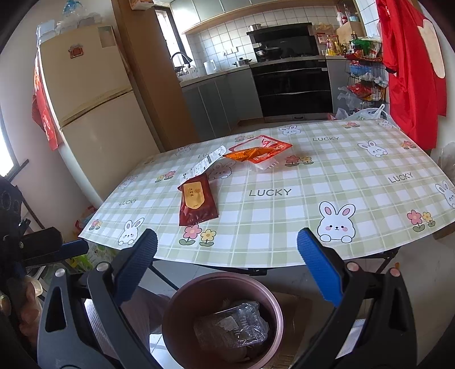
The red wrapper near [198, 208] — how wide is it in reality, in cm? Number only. 7.7
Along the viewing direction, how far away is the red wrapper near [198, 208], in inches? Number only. 15.2
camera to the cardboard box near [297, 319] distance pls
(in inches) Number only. 18.6
